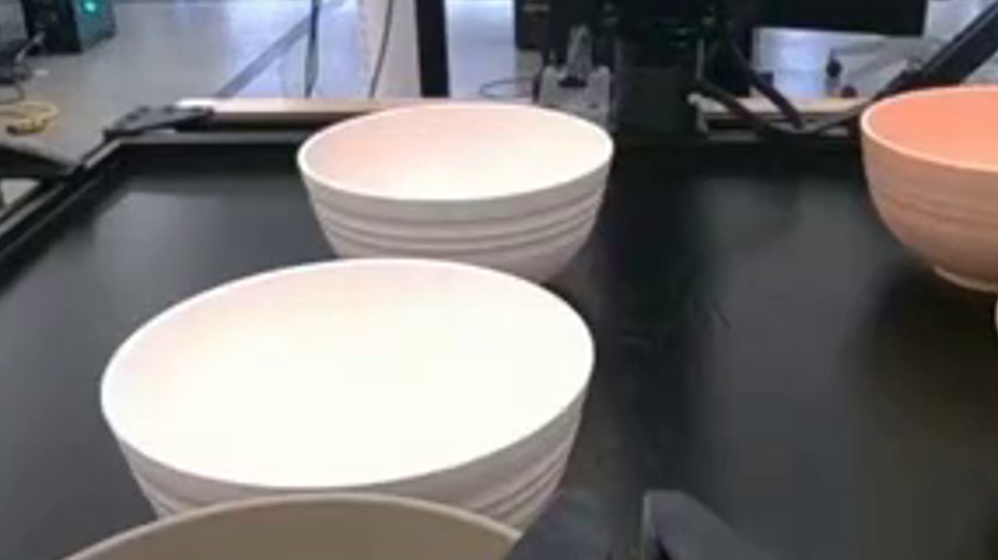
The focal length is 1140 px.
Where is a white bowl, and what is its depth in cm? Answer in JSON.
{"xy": [358, 376], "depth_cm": 41.4}
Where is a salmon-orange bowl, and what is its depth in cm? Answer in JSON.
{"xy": [982, 187], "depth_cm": 49.8}
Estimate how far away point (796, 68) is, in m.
1.065
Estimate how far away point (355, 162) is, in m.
0.578
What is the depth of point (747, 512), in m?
0.410
